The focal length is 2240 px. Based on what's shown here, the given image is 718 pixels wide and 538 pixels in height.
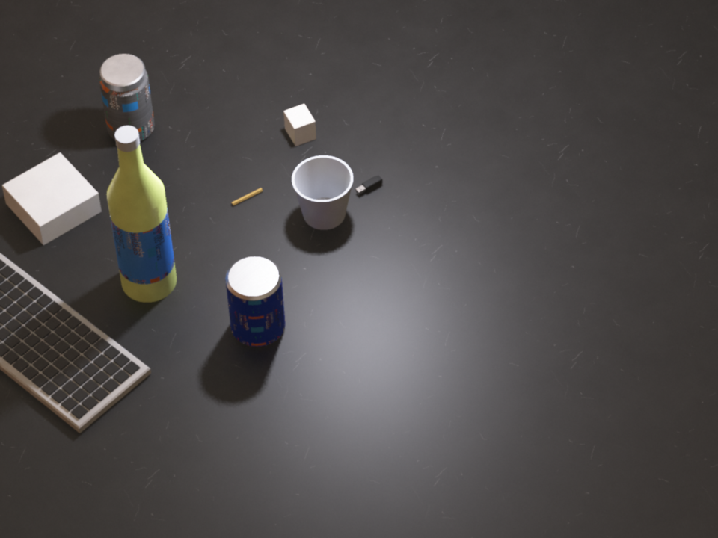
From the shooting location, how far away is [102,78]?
3.164 metres

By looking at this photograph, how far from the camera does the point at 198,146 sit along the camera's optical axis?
10.651 ft

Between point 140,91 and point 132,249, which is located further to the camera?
point 140,91

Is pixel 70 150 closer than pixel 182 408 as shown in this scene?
No

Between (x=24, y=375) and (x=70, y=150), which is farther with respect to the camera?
(x=70, y=150)

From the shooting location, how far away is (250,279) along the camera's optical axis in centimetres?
295.0

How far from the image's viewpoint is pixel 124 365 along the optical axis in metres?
2.986

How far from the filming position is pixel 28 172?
10.386 ft

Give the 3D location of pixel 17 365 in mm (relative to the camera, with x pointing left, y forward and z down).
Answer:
(454, 2987, 128)

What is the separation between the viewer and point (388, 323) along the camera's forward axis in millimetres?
3038

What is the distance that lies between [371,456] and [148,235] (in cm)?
41.5

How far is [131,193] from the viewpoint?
9.546ft

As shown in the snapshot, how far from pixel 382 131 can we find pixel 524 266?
321mm

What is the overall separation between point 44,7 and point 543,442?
42.75 inches

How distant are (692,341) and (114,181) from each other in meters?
0.799

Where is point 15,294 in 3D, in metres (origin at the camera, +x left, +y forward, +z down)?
(0.469, 3.062, 0.034)

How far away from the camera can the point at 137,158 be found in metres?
2.879
